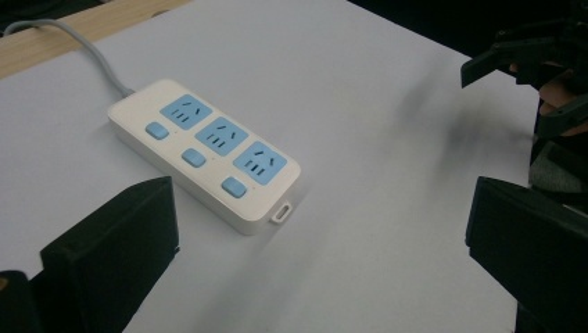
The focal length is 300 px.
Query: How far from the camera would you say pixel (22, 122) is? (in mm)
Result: 266
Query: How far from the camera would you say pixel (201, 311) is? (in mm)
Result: 206
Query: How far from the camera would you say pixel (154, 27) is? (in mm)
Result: 380
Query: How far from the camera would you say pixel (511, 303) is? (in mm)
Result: 250
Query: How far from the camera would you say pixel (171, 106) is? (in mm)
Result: 269
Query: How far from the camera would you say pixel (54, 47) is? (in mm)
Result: 355
